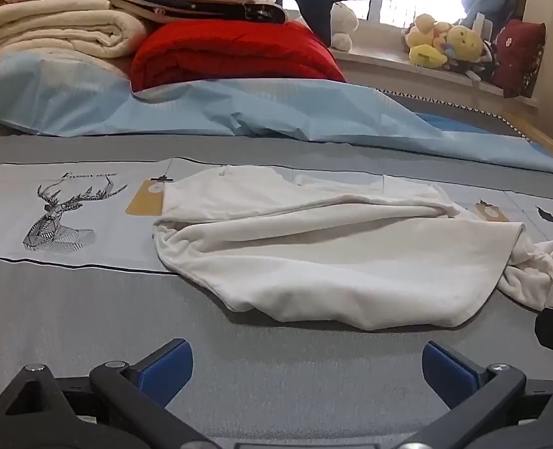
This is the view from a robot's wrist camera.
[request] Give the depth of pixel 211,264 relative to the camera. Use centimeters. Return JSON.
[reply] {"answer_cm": 42.5}
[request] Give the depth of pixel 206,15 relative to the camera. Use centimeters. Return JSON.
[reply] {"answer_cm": 89.7}
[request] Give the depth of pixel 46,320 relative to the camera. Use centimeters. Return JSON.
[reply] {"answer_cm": 34.8}
